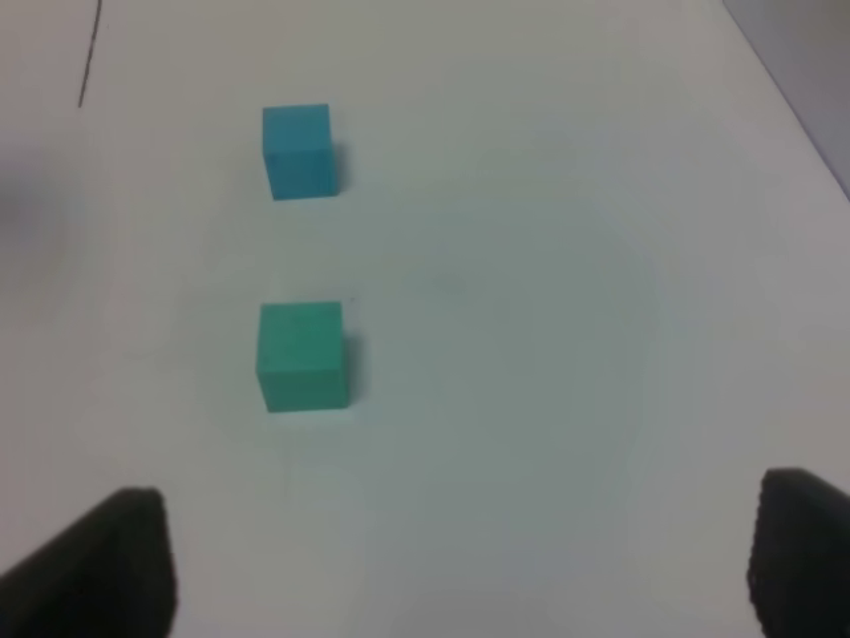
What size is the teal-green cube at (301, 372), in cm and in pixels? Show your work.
Physical size ≈ 5.4 cm
Endpoints: (298, 303), (304, 410)
Size in pixels = √((304 − 298)² + (410 − 303)²) = 107 px
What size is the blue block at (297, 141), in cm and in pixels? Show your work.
Physical size ≈ 5.4 cm
Endpoints: (294, 107), (303, 197)
Size in pixels = √((303 − 294)² + (197 − 107)²) = 90 px
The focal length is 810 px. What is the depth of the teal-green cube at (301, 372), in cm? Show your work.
Distance = focal length × physical size / size in pixels = 810 × 5.4 / 107 = 40.9 cm
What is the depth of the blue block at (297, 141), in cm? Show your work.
Distance = focal length × physical size / size in pixels = 810 × 5.4 / 90 = 48.6 cm
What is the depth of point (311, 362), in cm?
38.2
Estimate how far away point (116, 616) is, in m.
0.101
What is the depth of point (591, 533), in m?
0.375
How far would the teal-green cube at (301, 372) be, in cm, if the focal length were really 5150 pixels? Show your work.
Distance = focal length × physical size / size in pixels = 5150 × 5.4 / 107 = 259.9 cm
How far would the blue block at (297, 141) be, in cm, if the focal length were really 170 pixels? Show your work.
Distance = focal length × physical size / size in pixels = 170 × 5.4 / 90 = 10.2 cm
